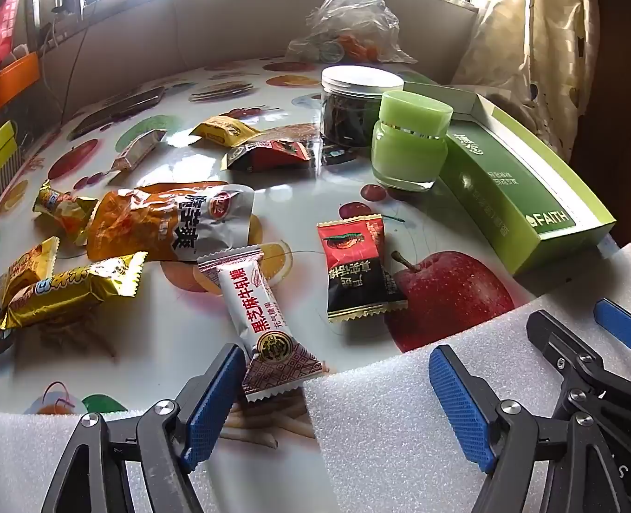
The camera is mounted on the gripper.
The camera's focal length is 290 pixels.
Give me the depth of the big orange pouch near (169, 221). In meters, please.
0.155 meters from the camera.
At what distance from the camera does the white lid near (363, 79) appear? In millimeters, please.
It's roughly 197 millimeters from the lens.
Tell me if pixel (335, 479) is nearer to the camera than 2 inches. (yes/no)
No
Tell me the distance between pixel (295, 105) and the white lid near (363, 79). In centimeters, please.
Around 11.9 centimeters, point to point.
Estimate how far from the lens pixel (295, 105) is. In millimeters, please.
It's 294 millimeters away.
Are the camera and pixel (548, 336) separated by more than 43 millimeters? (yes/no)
Yes
